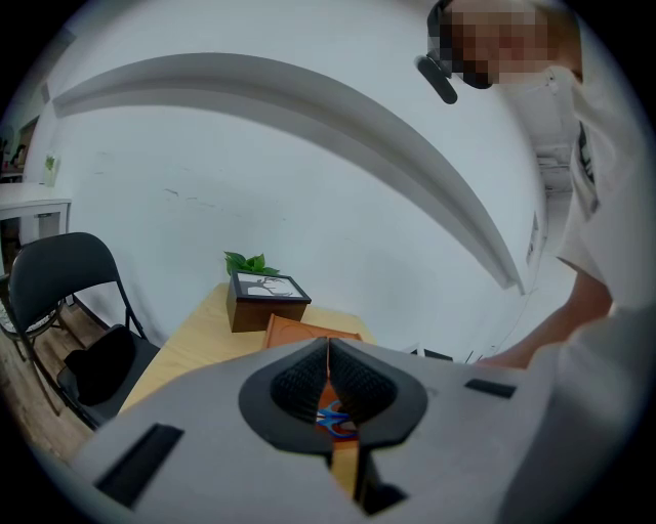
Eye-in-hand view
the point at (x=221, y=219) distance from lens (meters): 0.49
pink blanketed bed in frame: No.
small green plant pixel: (x=251, y=263)
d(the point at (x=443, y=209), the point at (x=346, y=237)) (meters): 0.58
